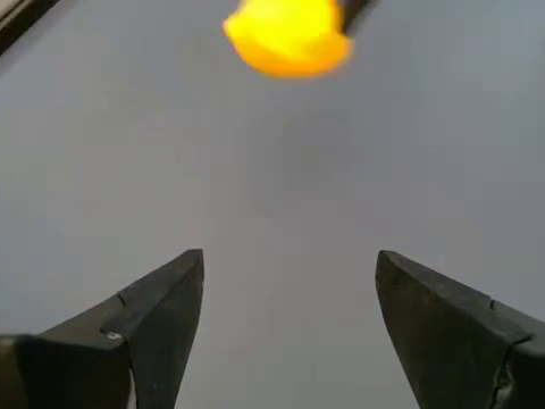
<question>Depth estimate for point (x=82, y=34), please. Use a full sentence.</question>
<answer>The distance from the camera to point (x=82, y=34) is 14.9 inches.</answer>
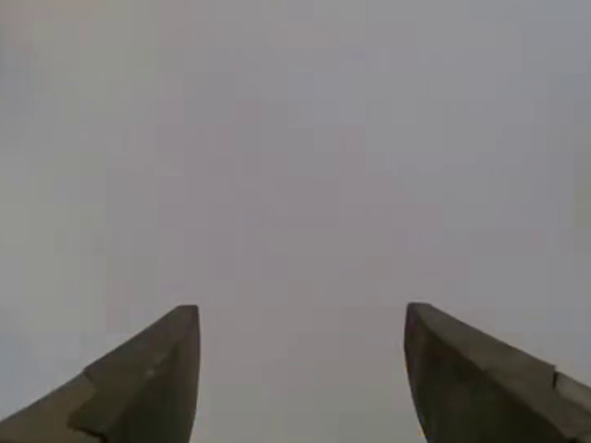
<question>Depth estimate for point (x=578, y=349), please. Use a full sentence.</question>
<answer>The distance from the camera to point (x=578, y=349) is 8.5 inches.</answer>
